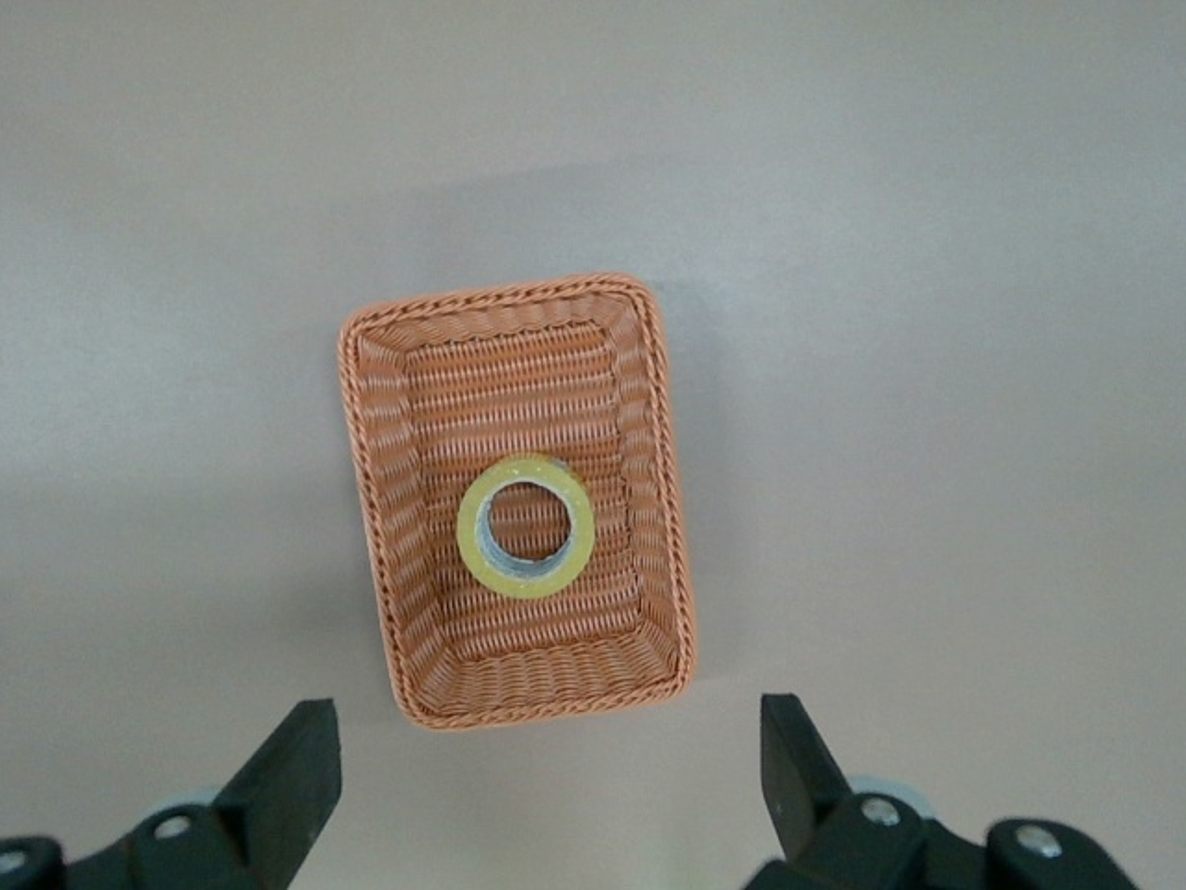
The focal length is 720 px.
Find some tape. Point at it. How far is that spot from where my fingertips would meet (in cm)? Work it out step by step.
Where the fingertips would meet: pixel (550, 709), depth ≈ 16.4 cm
Tape: pixel (512, 575), depth ≈ 58.2 cm
Ahead = object depth − fingertip depth = 58.2 − 16.4 = 41.8 cm
Right of the fingertips ≈ -5.8 cm
Down from the fingertips ≈ 4.4 cm
Distance = √(ahead² + right² + down²) = √(41.8² + (-5.8)² + 4.4²) = 42.4 cm
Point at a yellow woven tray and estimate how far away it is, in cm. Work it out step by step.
Pixel: (467, 379)
Opposite edges: (493, 289), (551, 717)
Span in the image = √((551 − 493)² + (717 − 289)²) = 432 px
Actual span ≈ 34.1 cm
Depth = focal length × actual span / span in the image = 720 × 34.1 / 432 = 56.8 cm
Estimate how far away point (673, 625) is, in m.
0.59
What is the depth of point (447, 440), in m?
0.60
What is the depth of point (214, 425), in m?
0.60
